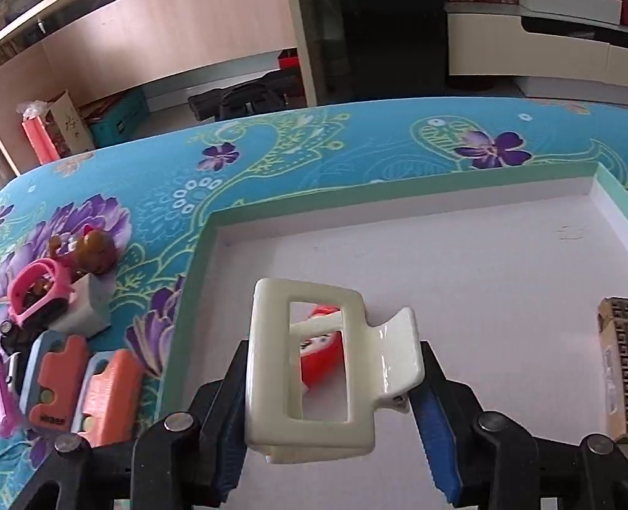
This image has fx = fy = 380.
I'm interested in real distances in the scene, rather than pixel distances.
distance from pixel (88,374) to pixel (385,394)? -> 190mm
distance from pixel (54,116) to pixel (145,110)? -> 564mm
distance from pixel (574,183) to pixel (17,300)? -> 432mm
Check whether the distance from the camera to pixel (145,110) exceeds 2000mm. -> No
